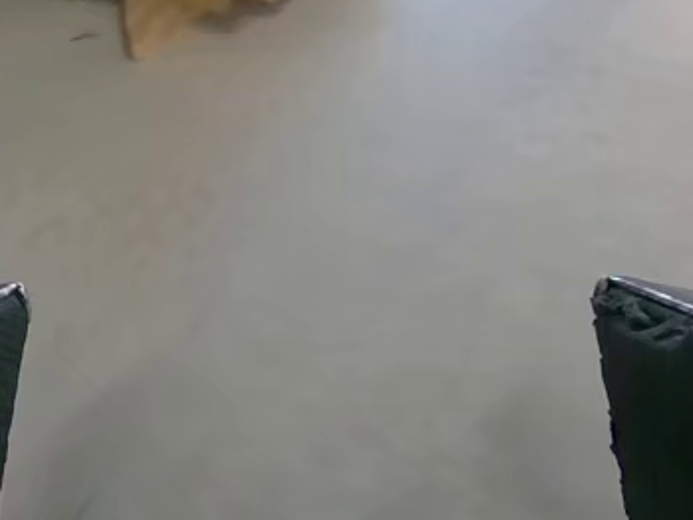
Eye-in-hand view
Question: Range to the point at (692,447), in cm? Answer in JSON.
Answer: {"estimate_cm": 8.1}

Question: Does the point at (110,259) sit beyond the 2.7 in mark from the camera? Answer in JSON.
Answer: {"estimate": true}

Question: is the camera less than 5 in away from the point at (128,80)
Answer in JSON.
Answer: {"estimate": false}

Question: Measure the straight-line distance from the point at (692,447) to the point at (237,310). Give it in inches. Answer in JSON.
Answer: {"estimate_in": 3.6}

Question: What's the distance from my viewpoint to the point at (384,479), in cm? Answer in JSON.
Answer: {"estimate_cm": 12.9}

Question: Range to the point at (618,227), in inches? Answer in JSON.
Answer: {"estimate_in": 7.2}

